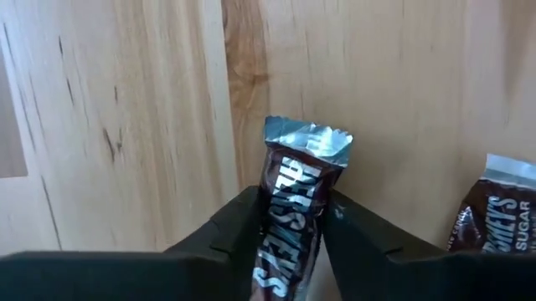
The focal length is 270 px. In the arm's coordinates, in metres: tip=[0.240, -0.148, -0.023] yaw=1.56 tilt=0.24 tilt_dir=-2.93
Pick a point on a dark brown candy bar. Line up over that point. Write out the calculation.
Dark brown candy bar: at (293, 179)
Going straight down, the gripper lands at: (294, 199)
Error right in the image ~ -0.002 m
Error up in the image ~ 0.013 m
Image right, in the arm's axes = (cos(yaw), sin(yaw)) = (cos(1.56), sin(1.56)) = (0.011, 1.000)
Image up, in the arm's axes = (-sin(yaw), cos(yaw)) = (-1.000, 0.011)
Move = error right * image right + error up * image up = -0.002 * (0.011, 1.000) + 0.013 * (-1.000, 0.011) = (-0.013, -0.002) m
New position = tip + move = (0.240, -0.148) + (-0.013, -0.002) = (0.227, -0.150) m
Distance to move = sqrt((-0.013)**2 + (-0.002)**2) = 0.013 m
Lined up before the move (within 0.02 m)? 0.013 < 0.02, so yes
